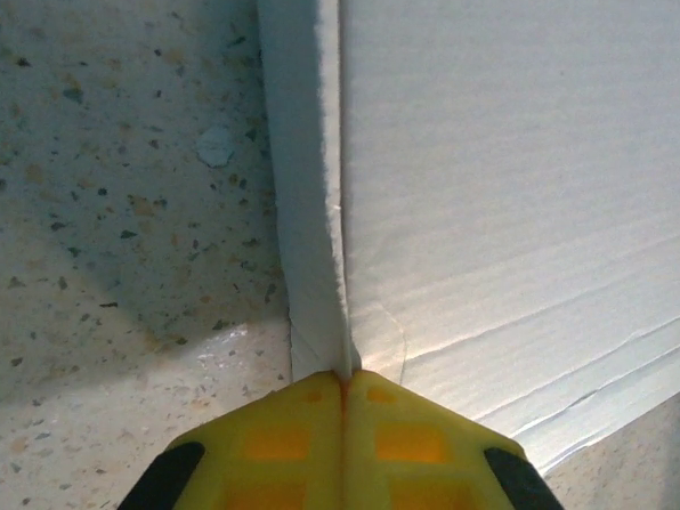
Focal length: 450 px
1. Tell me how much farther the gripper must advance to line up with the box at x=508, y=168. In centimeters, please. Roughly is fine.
Around 5 centimeters.
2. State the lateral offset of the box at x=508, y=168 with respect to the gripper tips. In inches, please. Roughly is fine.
2 inches to the right.
